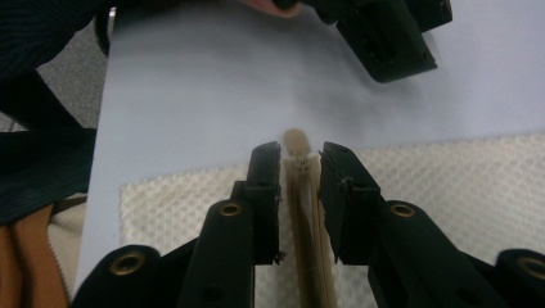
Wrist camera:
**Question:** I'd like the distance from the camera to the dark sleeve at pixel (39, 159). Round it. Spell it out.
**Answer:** eleven inches

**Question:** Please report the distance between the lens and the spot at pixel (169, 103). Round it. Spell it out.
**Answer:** six inches

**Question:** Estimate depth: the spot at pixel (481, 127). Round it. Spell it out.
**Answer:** five inches

